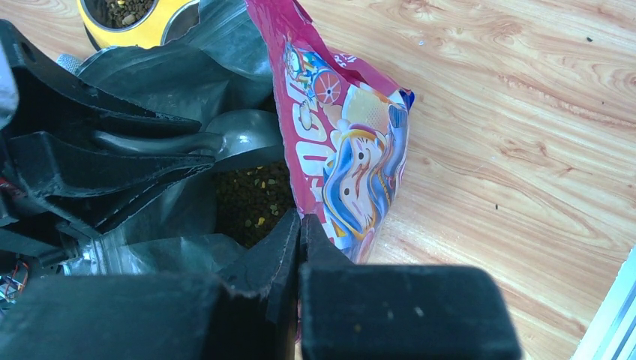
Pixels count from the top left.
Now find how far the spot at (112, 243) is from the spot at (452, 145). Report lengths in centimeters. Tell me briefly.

Just about 38.7 centimeters.

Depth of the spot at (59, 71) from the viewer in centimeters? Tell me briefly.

Close to 13.9 centimeters.

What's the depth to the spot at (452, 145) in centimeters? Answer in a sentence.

The spot at (452, 145) sits about 42.0 centimeters away.

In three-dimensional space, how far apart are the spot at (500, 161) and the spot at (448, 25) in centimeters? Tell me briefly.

Around 18.9 centimeters, point to point.

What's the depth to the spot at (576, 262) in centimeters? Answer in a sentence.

The camera is 39.5 centimeters from the spot at (576, 262).

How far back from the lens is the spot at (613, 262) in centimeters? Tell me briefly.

38.8 centimeters from the camera.

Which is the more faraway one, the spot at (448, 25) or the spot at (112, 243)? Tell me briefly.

The spot at (448, 25).

